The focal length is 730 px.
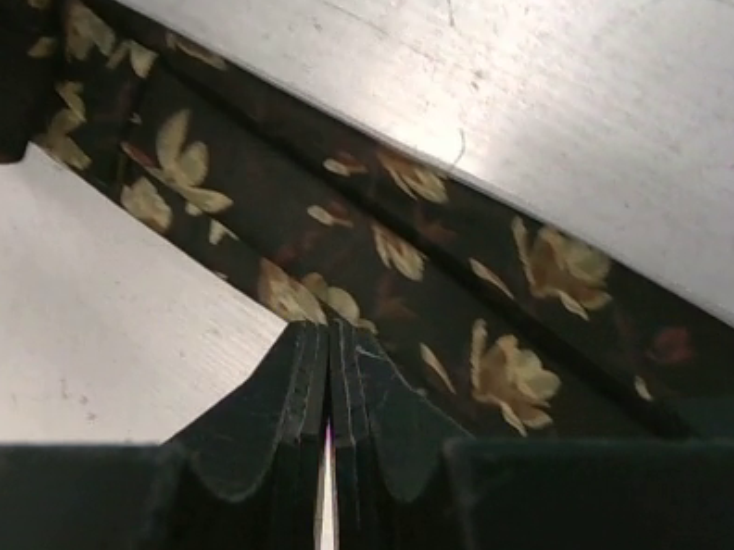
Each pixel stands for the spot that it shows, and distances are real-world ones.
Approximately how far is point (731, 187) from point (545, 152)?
45mm

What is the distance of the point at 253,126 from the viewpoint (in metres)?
0.224

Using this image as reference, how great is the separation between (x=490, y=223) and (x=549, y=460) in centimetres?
17.6

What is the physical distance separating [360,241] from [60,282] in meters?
0.139

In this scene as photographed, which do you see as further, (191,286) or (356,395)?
(191,286)

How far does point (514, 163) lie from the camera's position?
0.651 ft

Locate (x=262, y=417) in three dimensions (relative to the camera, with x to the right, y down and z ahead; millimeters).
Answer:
(-13, 17, 90)

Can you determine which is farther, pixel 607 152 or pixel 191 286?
pixel 191 286

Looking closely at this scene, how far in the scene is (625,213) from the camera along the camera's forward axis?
7.54 inches

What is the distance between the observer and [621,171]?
188 millimetres

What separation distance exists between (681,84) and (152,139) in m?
0.160

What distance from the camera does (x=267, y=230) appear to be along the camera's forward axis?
0.232 metres

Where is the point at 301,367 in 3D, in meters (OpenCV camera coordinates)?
(-0.010, 0.014, 0.110)

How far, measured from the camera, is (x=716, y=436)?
0.196m

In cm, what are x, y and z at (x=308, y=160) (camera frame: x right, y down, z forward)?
(-1.8, -3.5, 22.0)

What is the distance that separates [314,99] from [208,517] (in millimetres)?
189

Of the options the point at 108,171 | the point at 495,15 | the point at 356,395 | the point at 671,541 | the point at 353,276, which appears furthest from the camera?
the point at 108,171

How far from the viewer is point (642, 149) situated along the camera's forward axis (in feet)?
0.604

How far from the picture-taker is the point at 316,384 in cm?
10.4

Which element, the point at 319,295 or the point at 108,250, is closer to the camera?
the point at 319,295

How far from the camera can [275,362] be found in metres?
0.114

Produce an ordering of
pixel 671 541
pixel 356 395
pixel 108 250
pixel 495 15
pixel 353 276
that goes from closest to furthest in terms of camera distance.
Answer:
pixel 671 541, pixel 356 395, pixel 495 15, pixel 353 276, pixel 108 250

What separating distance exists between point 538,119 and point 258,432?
134mm
